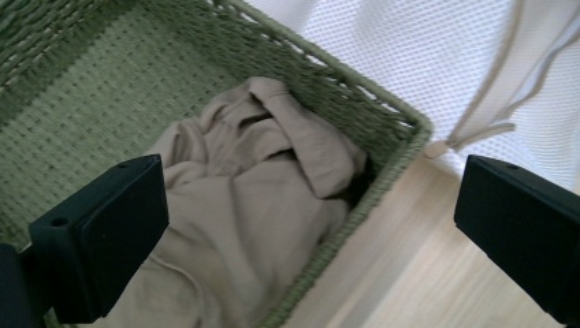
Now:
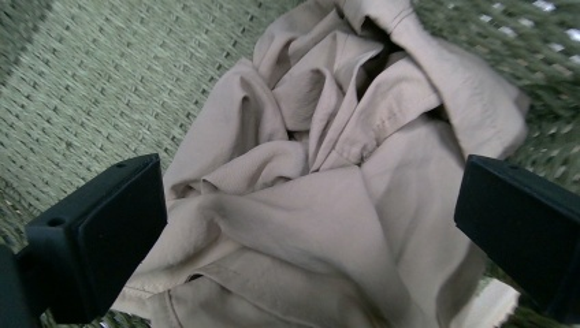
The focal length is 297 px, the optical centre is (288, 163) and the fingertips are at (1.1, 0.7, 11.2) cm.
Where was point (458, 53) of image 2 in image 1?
[314, 120]
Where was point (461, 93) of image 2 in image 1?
[305, 142]
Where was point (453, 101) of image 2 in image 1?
[298, 145]
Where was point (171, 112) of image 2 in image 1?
[137, 150]
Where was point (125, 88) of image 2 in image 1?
[106, 129]
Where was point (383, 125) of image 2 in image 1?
[256, 156]
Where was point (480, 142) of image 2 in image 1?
[321, 174]
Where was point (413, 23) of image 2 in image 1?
[281, 100]
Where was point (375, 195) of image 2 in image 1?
[240, 196]
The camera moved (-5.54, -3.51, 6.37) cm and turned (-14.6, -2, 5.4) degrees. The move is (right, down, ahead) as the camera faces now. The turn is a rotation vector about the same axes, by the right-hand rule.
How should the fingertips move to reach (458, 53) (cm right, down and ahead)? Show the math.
Match in image 1: (314, 120)
Lens distortion: small
With the camera's turn undone = (314, 120) rotated by (14.6, 2, -5.4) degrees = (319, 35)
Disparity in x = 319 - 458 = -139 px
Pixels from centre = 319 - 288 = 31 px
Depth = (focal length · move right - pixels from centre · move ahead) / disparity = (297 · (-5.54) - 31 · 6.37) / (-139) = (-1645.38 - 197.47) / (-139) = -1842.85 / (-139) = 13.3 cm
Right of the camera = (x - centre x) · depth / focal length = (458 - 288) · 13.3 / 297 = 7.6 cm
Down from the camera = (y - centre y) · depth / focal length = (53 - 163) · 13.3 / 297 = -4.9 cm
Offset = (right, down, depth) - fingertips = (7.6, -4.9, 13.3) - (1.1, 0.7, 11.2) = (6.5, -5.6, 2.1) cm
Is that point where the fingertips would close? no
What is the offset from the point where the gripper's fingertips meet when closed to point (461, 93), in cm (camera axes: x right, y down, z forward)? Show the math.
Match in image 1: (305, 142)
Lens distortion: small
With the camera's turn undone = (305, 142) rotated by (14.6, 2, -5.4) degrees = (311, 61)
Disparity in x = 311 - 461 = -150 px
Pixels from centre = 311 - 288 = 23 px
Depth = (focal length · move right - pixels from centre · move ahead) / disparity = (297 · (-5.54) - 23 · 6.37) / (-150) = (-1645.38 - 146.51) / (-150) = -1791.89 / (-150) = 11.9 cm
Right of the camera = (x - centre x) · depth / focal length = (461 - 288) · 11.9 / 297 = 6.9 cm
Down from the camera = (y - centre y) · depth / focal length = (93 - 163) · 11.9 / 297 = -2.8 cm
Offset = (right, down, depth) - fingertips = (6.9, -2.8, 11.9) - (1.1, 0.7, 11.2) = (5.8, -3.5, 0.7) cm
Is that point where the fingertips would close? no
